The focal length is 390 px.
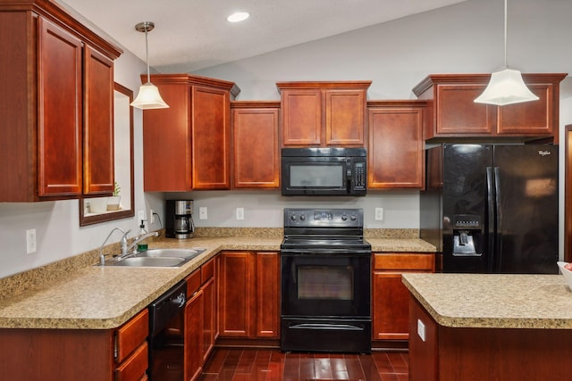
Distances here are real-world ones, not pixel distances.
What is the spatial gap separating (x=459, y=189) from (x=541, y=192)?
61cm

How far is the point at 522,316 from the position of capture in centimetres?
141

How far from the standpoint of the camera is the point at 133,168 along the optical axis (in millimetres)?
2996

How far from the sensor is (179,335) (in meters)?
2.18

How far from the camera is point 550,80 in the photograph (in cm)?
311

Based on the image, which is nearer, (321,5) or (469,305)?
(469,305)

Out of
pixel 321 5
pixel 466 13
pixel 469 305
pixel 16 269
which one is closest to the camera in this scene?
pixel 469 305

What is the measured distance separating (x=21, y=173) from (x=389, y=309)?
106 inches

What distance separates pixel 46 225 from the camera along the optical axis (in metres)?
2.04

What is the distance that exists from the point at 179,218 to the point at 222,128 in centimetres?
89

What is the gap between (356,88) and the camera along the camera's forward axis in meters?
3.33

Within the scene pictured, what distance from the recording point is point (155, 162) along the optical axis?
318cm

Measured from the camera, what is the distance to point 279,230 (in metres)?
3.71

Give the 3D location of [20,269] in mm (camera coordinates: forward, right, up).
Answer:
(1837, -1250, -374)

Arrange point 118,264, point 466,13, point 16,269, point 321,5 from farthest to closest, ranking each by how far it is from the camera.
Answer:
point 466,13, point 321,5, point 118,264, point 16,269

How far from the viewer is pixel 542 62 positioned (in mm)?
3559

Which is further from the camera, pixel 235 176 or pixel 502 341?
pixel 235 176

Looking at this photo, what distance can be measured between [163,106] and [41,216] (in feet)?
2.91

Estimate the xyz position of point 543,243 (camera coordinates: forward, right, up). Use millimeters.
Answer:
(2965, 1957, -400)

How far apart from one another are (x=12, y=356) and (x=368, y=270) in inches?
92.6

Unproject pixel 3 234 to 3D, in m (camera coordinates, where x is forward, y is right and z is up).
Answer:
(1.75, -1.27, -0.20)

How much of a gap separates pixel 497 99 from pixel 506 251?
4.95 ft

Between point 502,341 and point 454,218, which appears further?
point 454,218
